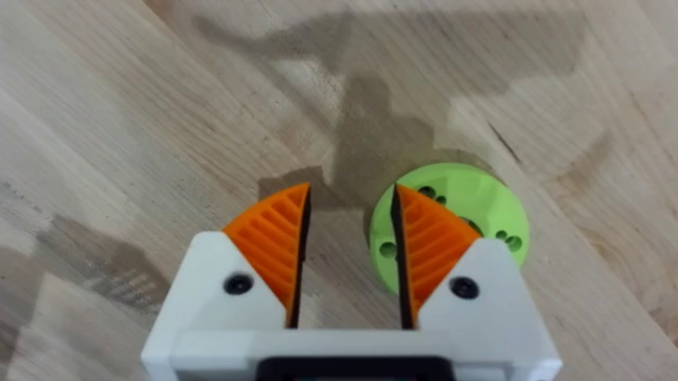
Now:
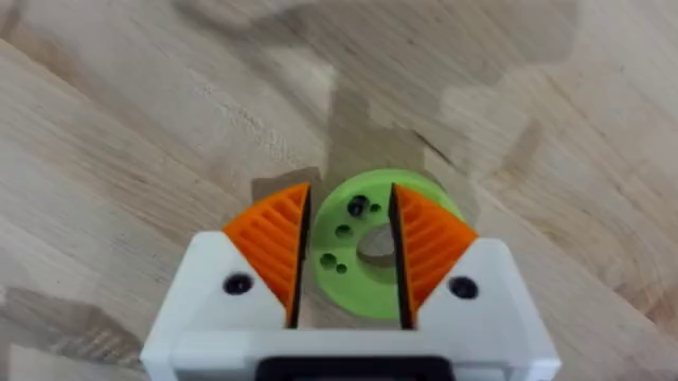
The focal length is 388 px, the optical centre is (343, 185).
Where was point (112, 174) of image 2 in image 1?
[185, 117]
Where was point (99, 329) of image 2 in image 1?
[137, 272]
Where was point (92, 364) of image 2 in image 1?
[123, 306]
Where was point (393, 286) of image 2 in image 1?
hidden
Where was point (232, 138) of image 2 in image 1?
[311, 100]
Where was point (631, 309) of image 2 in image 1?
[661, 334]
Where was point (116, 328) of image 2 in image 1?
[154, 273]
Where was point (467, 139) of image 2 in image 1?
[540, 140]
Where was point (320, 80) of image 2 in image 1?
[409, 58]
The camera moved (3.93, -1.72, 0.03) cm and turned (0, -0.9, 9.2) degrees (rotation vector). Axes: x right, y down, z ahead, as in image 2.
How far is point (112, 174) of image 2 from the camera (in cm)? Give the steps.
In image 1: (185, 117)
Lens distortion: small
With the camera's turn undone = (185, 117) rotated by (0, 0.9, -9.2) degrees = (183, 143)
Disparity in x = 183 − 112 = 71 px
Pixels from centre = 183 − 343 = -160 px
Depth = (focal length × move right − pixels from centre × move ahead) / disparity = (388 × 3.93 − (-160) × 0.03) / 71 = (1524.84 − (-4.8)) / 71 = 1529.64 / 71 = 21.5 cm
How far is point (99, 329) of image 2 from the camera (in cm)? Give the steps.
In image 1: (137, 272)
Lens distortion: small
With the camera's turn undone = (137, 272) rotated by (0, 0.9, -9.2) degrees = (161, 302)
Disparity in x = 161 − 99 = 62 px
Pixels from centre = 161 − 343 = -182 px
Depth = (focal length × move right − pixels from centre × move ahead) / disparity = (388 × 3.93 − (-182) × 0.03) / 62 = (1524.84 − (-5.46)) / 62 = 1530.3 / 62 = 24.7 cm
